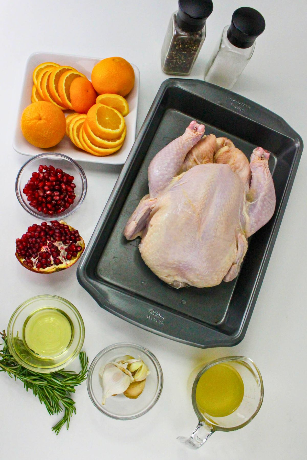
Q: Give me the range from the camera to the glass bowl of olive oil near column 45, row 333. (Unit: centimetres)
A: 80.8
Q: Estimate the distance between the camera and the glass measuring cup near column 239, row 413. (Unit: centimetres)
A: 81.5
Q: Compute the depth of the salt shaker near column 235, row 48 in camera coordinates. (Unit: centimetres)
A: 83.5
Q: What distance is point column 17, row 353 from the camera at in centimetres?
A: 77.1
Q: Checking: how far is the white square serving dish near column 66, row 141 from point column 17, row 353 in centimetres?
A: 33.3
